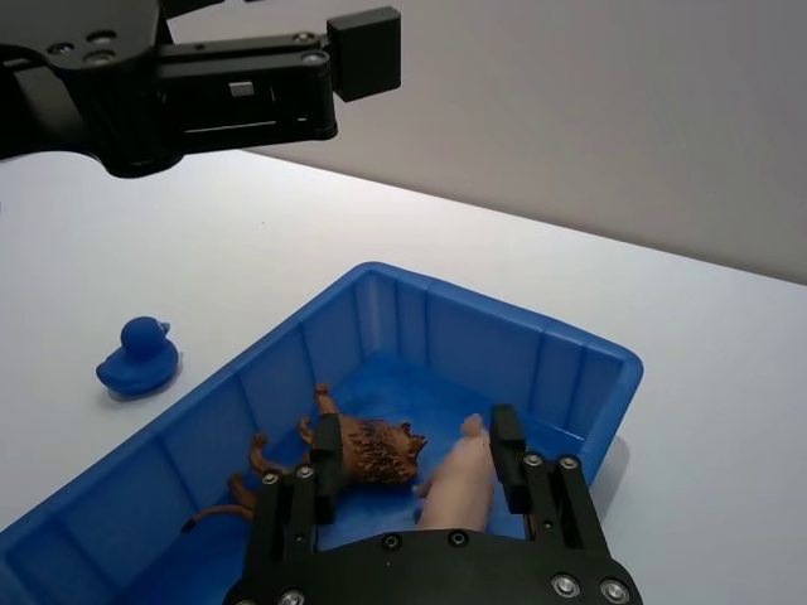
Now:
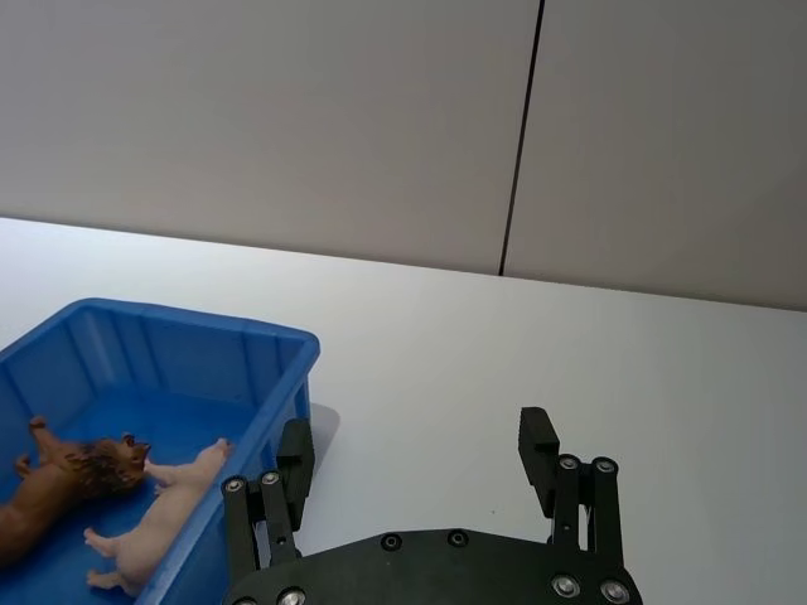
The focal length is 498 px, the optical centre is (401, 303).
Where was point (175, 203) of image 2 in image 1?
[439, 159]
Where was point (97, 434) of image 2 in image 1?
[365, 404]
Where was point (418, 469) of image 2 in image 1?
[747, 556]
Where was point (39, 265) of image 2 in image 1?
[310, 210]
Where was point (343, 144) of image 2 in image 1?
[658, 103]
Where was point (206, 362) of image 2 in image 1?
[486, 354]
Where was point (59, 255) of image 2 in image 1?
[327, 201]
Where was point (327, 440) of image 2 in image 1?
[616, 480]
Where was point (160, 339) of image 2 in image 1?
[441, 319]
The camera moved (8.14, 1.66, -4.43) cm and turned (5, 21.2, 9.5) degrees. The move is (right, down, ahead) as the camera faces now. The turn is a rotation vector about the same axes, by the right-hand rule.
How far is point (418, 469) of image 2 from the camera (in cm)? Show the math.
Same point in image 1: (747, 556)
Lens distortion: small
Corrected for the turn = (747, 556) rotated by (-5, -21.2, -9.5) degrees = (563, 524)
Shift in x = 563 − 418 = 145 px
Pixels from centre = 563 − 401 = 162 px
Depth = (focal length × move right − pixels from centre × move ahead) ÷ shift = (498 × 8.14 − 162 × (-4.43)) ÷ 145 = (4053.72 − (-717.66)) ÷ 145 = 4771.38 ÷ 145 = 32.9 cm
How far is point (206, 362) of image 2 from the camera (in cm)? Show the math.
Same point in image 1: (486, 354)
Lens distortion: small
Corrected for the turn = (486, 354) rotated by (-5, -21.2, -9.5) degrees = (311, 399)
Shift in x = 311 − 206 = 105 px
Pixels from centre = 311 − 401 = -90 px
Depth = (focal length × move right − pixels from centre × move ahead) ÷ shift = (498 × 8.14 − (-90) × (-4.43)) ÷ 105 = (4053.72 − 398.7) ÷ 105 = 3655.02 ÷ 105 = 34.8 cm
